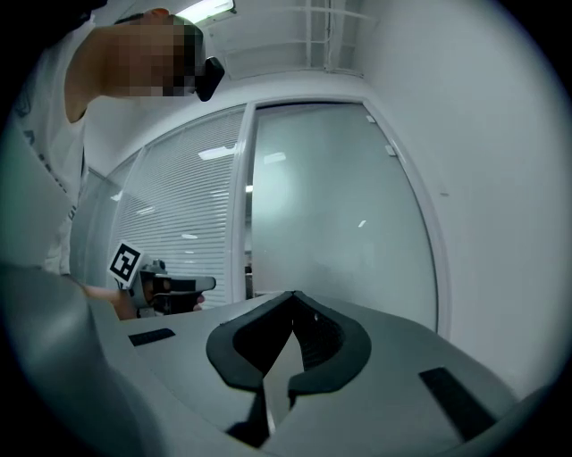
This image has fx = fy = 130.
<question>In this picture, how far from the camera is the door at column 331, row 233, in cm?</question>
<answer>55.6cm.</answer>
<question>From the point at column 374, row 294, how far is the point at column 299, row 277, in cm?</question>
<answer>33.9cm.</answer>
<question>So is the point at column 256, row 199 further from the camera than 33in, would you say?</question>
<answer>No.</answer>
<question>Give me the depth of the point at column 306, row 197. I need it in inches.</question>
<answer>24.1in.</answer>
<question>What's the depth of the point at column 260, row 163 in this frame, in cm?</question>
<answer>68.9cm.</answer>
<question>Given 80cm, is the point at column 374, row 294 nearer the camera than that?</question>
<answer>Yes.</answer>
